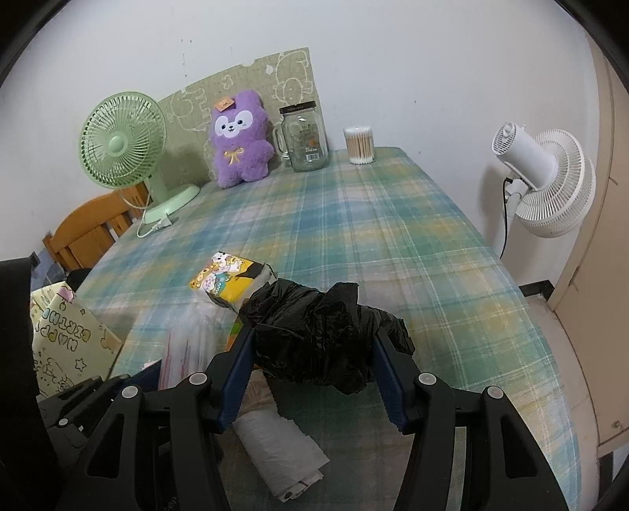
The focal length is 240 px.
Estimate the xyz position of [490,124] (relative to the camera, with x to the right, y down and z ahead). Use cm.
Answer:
(47.4, -39.1, 42.4)

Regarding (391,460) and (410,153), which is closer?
(391,460)

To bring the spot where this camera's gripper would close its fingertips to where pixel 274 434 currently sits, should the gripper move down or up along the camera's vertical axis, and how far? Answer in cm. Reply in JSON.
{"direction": "down", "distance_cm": 5.1}

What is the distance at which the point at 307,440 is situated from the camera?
106 mm

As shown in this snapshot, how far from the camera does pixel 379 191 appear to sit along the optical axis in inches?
13.05

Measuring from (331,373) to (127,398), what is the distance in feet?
0.287

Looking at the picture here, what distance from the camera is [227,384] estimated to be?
73mm

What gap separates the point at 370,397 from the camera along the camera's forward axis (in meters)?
0.130

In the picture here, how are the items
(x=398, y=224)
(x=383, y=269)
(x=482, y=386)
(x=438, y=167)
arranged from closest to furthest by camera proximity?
1. (x=482, y=386)
2. (x=383, y=269)
3. (x=398, y=224)
4. (x=438, y=167)

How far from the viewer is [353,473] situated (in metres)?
0.096

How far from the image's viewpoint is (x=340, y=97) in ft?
1.466

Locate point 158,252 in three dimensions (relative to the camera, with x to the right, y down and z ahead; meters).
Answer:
(-0.257, -0.031, 0.344)

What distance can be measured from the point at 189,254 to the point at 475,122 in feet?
2.316

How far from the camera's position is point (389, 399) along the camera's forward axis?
0.258ft

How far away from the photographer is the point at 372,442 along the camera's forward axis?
10.8cm

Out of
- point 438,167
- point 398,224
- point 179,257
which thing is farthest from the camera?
point 438,167

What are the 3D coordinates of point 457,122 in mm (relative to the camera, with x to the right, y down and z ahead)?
(365, -375, 444)

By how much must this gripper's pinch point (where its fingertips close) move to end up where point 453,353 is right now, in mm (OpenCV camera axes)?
(93, 19, 6)

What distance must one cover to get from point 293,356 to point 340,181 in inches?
13.46

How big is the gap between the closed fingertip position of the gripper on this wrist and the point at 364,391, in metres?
0.049

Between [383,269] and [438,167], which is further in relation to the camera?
[438,167]

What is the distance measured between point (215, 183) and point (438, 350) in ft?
1.999

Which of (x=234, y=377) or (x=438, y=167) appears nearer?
(x=234, y=377)

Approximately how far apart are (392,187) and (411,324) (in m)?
0.241

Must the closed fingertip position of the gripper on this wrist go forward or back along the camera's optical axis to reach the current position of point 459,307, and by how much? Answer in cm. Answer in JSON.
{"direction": "forward", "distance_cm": 3.1}

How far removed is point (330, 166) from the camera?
461 mm

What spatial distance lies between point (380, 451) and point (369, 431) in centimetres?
1.5
